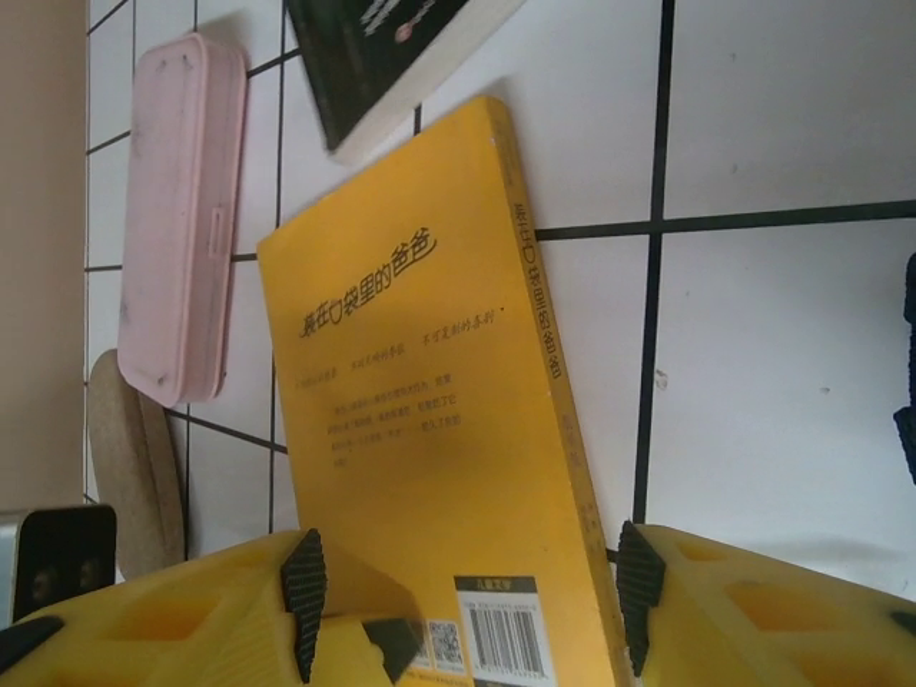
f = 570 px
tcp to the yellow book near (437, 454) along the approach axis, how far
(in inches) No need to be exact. 4 inches ahead.
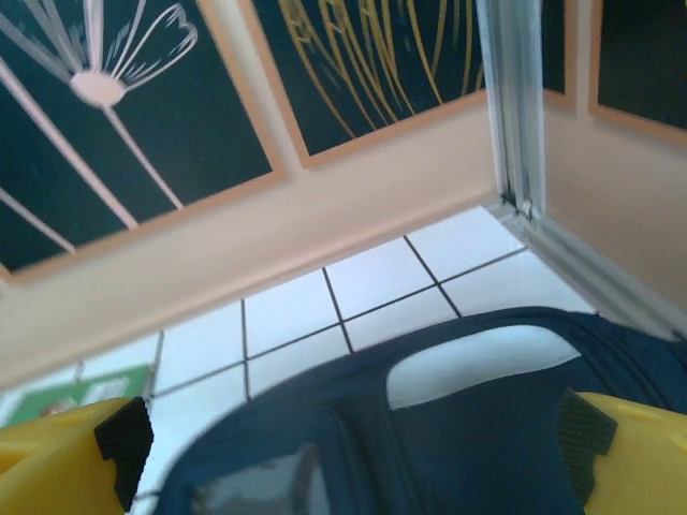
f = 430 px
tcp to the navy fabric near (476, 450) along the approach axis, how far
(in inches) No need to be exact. 5 inches ahead.
